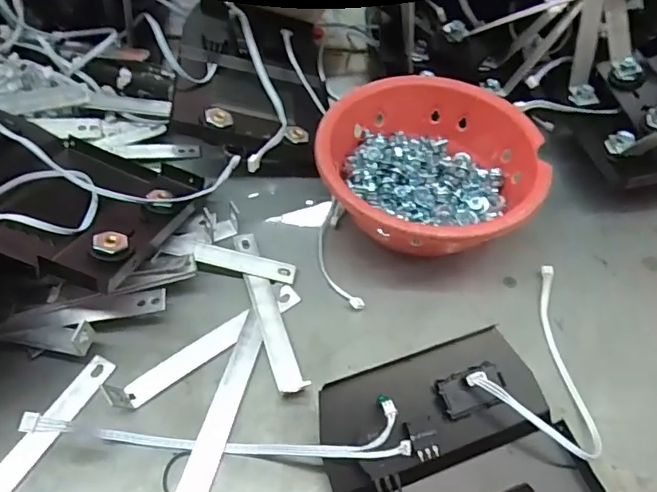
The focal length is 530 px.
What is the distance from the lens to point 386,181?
44.9 cm

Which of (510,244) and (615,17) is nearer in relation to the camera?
(510,244)

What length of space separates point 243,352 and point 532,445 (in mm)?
202

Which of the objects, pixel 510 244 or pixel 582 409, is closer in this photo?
pixel 582 409

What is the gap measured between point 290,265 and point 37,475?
0.220 m

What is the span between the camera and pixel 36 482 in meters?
0.331

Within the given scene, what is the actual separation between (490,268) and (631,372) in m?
0.125

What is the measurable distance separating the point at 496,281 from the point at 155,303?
0.266 m

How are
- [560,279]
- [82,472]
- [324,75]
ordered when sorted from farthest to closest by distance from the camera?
[324,75], [560,279], [82,472]

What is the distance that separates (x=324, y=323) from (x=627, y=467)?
22.1 centimetres

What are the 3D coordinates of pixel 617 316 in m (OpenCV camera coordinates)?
(0.227, 0.055, 0.413)

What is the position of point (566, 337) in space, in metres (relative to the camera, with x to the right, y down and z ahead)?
(0.180, 0.069, 0.399)

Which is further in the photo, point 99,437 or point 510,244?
point 510,244

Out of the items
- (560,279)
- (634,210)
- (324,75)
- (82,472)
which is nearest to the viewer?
(82,472)

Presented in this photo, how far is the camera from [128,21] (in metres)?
0.537

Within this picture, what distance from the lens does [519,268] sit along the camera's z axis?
1.426ft

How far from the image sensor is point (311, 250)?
1.431ft

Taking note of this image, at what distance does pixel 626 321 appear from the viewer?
410 mm

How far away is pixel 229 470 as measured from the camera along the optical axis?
33.1cm

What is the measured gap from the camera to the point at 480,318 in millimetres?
408

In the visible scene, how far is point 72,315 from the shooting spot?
38.8 centimetres

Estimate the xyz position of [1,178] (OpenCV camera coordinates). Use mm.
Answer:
(-252, -52, 406)

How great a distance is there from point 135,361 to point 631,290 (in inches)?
15.35
